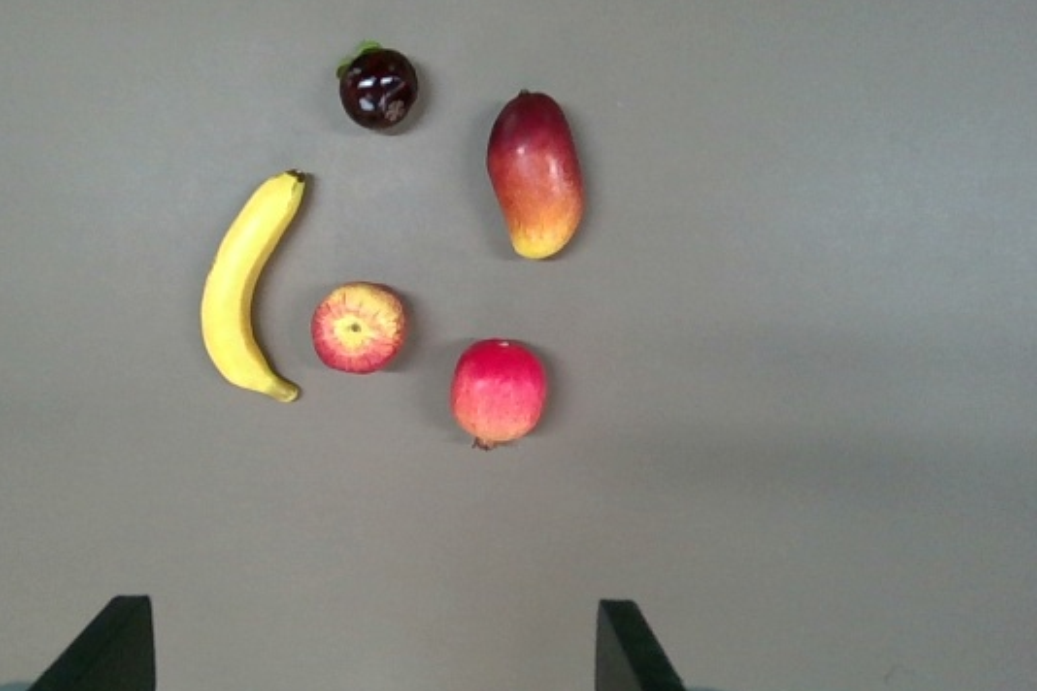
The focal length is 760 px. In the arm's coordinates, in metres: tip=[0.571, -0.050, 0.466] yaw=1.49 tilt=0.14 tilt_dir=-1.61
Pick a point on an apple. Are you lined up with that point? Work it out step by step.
Apple: at (362, 317)
Where the gripper would land: (485, 385)
Error right in the image ≈ -0.094 m
Error up in the image ≈ 0.053 m
Image right, in the arm's axes = (cos(yaw), sin(yaw)) = (cos(1.49), sin(1.49)) = (0.081, 0.997)
Image up, in the arm's axes = (-sin(yaw), cos(yaw)) = (-0.997, 0.081)
Move = error right * image right + error up * image up = -0.094 * (0.081, 0.997) + 0.053 * (-0.997, 0.081) = (-0.060, -0.089) m
New position = tip + move = (0.571, -0.050) + (-0.060, -0.089) = (0.511, -0.139) m
Length of the move = sqrt((-0.060)^2 + (-0.089)^2) = 0.107 m
Lined up (within 0.02 m)? 0.107 >= 0.02, so no
